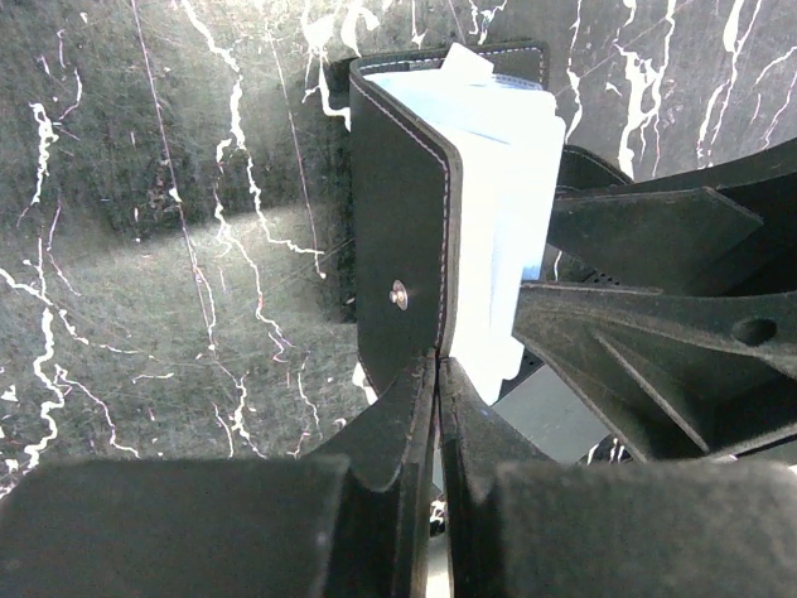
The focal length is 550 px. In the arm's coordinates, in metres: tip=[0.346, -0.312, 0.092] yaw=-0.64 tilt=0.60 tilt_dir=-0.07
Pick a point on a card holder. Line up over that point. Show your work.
Card holder: pixel (404, 157)
Spot straight below the gripper: (391, 314)
Gap right in the picture ≈ 0.005 m
Gap up in the picture ≈ 0.050 m
Picture right, in the arm's axes = (cos(yaw), sin(yaw)) = (cos(-0.64), sin(-0.64)) = (0.802, -0.597)
Picture up, in the arm's axes = (-sin(yaw), cos(yaw)) = (0.597, 0.802)
Move = gap right · picture right + gap up · picture up = 0.005 · (0.802, -0.597) + 0.050 · (0.597, 0.802) = (0.034, 0.037) m
Target = tip + move = (0.346, -0.312) + (0.034, 0.037) = (0.380, -0.275) m
Length of the move = √(0.034² + 0.037²) = 0.050 m
Lined up before the move (within 0.02 m)? 0.050 ≥ 0.02, so no
